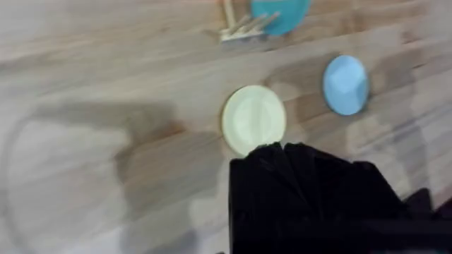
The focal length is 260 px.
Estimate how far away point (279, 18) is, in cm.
37.5
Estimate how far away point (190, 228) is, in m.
0.374
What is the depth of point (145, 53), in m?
0.356
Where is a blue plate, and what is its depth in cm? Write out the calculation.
Location: (346, 80)
Opposite edges: (346, 56), (346, 115)
Size in the image = 115 − 56 = 59 px
True size ≈ 11.4 cm
Depth = focal length × true size / size in the image = 260 × 11.4 / 59 = 50.2 cm
